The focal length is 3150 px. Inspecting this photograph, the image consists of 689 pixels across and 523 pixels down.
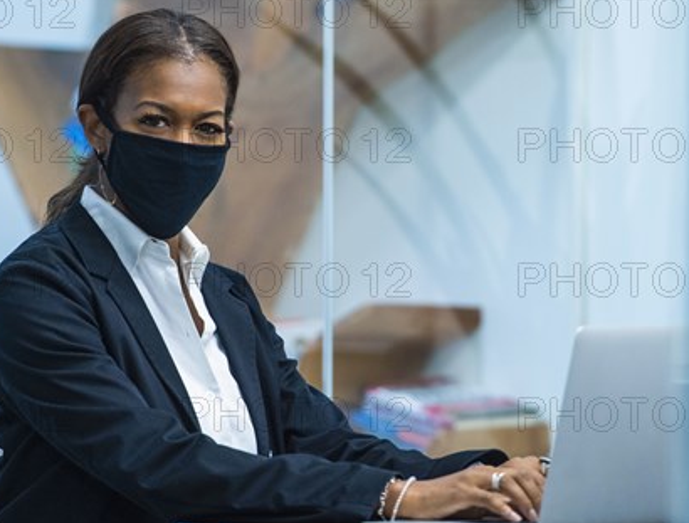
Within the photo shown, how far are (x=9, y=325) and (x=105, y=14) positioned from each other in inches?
130

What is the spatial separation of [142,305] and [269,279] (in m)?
3.14

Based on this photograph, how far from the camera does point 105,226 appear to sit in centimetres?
423

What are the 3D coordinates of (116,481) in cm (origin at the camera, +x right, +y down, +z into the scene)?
(-26, 25, 362)

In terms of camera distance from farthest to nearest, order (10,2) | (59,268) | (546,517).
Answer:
(10,2) → (59,268) → (546,517)

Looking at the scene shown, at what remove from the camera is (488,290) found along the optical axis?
7579 millimetres

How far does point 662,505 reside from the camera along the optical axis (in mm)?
3408

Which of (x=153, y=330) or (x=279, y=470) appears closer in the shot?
(x=279, y=470)

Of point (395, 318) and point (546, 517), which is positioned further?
point (395, 318)

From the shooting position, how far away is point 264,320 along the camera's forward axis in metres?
4.72

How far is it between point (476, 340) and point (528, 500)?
4140 mm

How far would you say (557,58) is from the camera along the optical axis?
7.55m

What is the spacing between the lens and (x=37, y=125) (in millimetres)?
6990

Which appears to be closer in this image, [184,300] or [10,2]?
[184,300]

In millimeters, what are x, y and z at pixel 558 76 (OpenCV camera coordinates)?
(514, -443, 7543)

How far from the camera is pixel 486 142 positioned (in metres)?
7.61

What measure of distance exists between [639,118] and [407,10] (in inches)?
24.2

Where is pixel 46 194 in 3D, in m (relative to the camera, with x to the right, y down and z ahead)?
(-0.67, -0.15, 7.02)

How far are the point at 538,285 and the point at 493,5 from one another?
0.69 m

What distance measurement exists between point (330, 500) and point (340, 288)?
3.93 m

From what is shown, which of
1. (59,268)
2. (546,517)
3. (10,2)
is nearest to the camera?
(546,517)

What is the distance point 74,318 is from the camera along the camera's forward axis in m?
3.87

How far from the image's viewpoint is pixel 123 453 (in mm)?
3594
